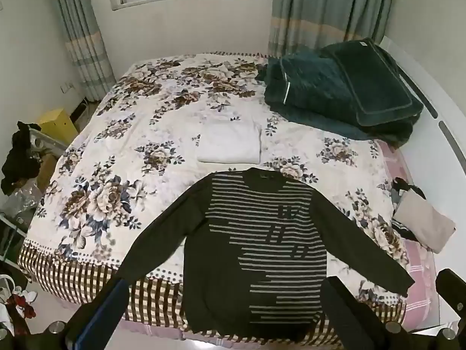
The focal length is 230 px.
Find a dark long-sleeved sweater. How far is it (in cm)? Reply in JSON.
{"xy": [260, 232], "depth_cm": 78.5}
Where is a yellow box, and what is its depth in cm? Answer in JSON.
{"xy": [56, 124], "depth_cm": 138.0}
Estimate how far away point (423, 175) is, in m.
0.83
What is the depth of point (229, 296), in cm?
67.6
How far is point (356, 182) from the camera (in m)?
0.91
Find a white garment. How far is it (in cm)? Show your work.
Position in the image: (233, 141)
Opposite edges: (200, 141), (260, 142)
Apparent size = sqrt((260 - 200)**2 + (142 - 141)**2) = 60 px
True size ~ 25.4 cm
Depth = focal length * true size / apparent size = 230 * 25.4 / 60 = 97.4 cm
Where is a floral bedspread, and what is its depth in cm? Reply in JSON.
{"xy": [132, 161], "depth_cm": 94.2}
